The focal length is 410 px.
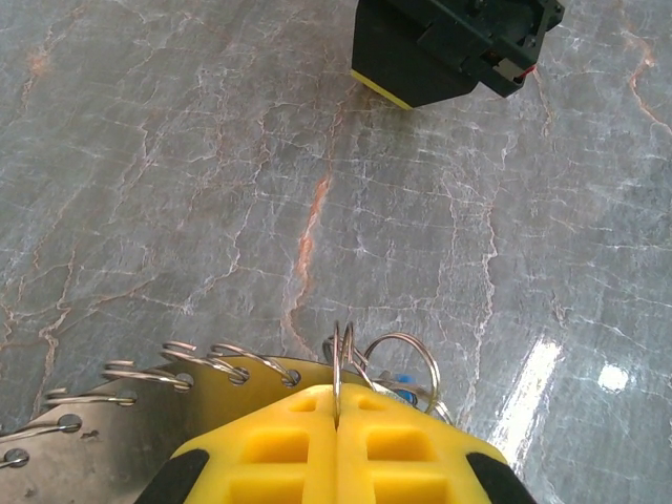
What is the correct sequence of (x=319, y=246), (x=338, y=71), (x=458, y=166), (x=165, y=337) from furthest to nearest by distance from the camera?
(x=338, y=71), (x=458, y=166), (x=319, y=246), (x=165, y=337)

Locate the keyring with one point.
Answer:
(336, 360)

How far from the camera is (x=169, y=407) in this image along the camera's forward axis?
10.2 centimetres

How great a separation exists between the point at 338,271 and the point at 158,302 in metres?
0.077

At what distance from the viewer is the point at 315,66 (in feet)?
0.772

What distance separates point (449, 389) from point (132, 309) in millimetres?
132

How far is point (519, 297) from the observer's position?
18.4cm

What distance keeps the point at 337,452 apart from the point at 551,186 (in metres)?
0.197

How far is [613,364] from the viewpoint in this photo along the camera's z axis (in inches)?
6.85

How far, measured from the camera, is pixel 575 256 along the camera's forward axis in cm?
19.5

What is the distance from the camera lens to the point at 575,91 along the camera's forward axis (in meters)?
0.243

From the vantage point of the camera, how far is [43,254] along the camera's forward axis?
6.87 inches

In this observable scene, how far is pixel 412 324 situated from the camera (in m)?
0.175

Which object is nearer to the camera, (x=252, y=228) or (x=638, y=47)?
(x=252, y=228)

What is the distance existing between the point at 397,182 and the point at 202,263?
0.101 m

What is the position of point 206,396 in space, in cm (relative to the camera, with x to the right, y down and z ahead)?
(-3.1, 3.5, 10.2)

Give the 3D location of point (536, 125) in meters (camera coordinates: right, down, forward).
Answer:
(0.115, -0.071, 0.229)

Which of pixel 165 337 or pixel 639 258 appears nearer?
pixel 165 337
